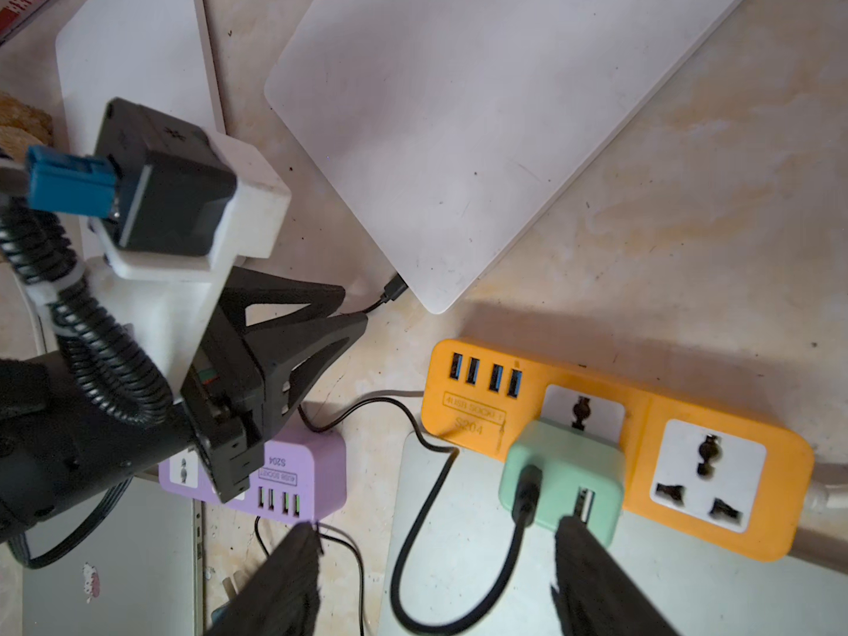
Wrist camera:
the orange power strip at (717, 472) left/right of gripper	Right
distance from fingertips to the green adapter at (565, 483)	0.063 metres
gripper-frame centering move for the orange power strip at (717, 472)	0.113 metres right; 0.029 metres down
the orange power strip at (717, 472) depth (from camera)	0.156 metres
